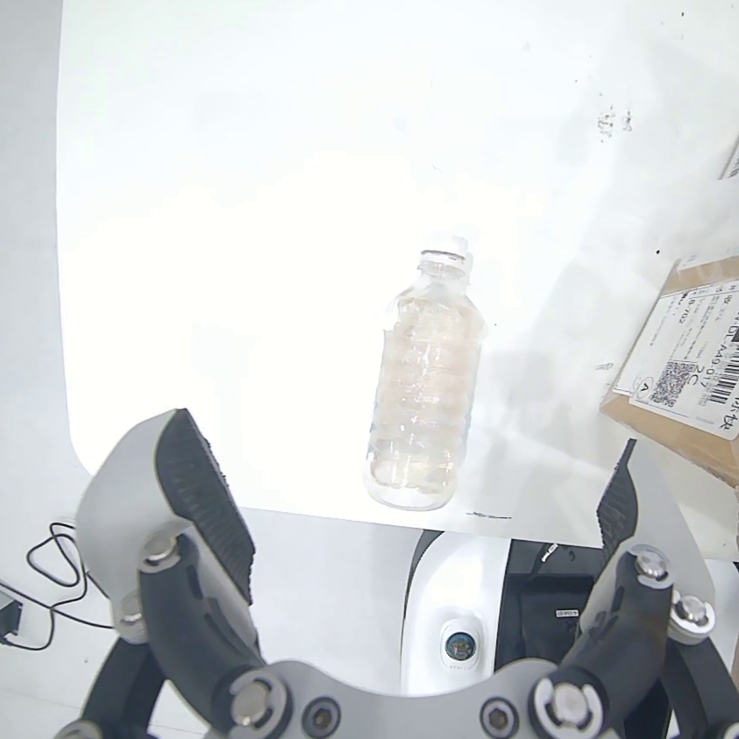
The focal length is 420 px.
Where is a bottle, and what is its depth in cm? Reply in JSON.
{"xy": [432, 327], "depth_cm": 27.0}
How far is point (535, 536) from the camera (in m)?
0.344
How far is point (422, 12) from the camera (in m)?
0.268
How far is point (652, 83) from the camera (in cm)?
27.0
